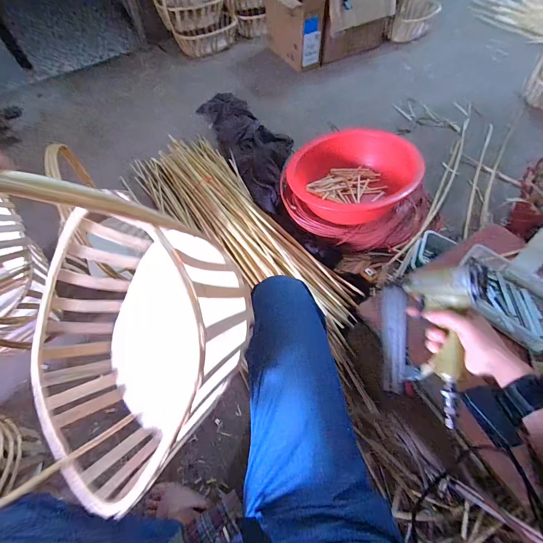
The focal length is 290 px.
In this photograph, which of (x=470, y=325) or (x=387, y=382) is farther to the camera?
(x=387, y=382)

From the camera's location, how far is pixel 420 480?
69.1 cm

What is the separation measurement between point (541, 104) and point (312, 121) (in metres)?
1.22

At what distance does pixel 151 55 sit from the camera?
1874mm

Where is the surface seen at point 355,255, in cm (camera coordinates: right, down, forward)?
(29.9, -5.7, 103.8)

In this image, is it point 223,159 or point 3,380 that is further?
point 223,159

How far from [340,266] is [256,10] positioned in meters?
1.97

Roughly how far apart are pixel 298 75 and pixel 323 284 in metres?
1.48

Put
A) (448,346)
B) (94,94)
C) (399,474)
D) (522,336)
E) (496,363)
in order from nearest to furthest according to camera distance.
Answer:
(496,363), (448,346), (522,336), (399,474), (94,94)

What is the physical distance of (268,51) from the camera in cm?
184.2

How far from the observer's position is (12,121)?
1.42m

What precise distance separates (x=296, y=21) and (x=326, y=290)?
160.3 centimetres

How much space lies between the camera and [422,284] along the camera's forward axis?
1.533 ft

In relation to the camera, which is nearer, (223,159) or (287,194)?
(287,194)

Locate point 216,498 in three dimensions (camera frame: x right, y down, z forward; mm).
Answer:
(-136, 558, 719)

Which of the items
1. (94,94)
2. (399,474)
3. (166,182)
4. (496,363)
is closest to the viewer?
(496,363)

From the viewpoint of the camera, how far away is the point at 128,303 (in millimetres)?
475

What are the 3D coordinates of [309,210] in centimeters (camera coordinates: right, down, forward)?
(13.6, -21.8, 105.2)

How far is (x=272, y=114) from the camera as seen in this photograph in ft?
5.49

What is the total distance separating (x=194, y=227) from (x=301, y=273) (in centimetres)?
46.9

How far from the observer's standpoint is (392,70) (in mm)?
1810

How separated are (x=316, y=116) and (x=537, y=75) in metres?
1.17

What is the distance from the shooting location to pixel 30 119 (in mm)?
1463
